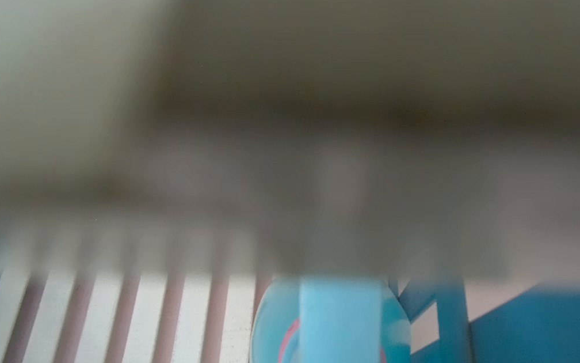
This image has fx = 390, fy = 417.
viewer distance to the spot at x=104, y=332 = 10.4 in
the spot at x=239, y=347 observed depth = 9.9 in
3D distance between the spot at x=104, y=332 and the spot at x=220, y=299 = 3.0 in
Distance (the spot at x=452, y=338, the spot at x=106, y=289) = 9.3 in
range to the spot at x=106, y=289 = 10.9 in
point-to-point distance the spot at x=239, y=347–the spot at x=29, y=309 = 5.9 in
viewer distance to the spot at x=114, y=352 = 10.2 in
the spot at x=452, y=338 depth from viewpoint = 5.1 in
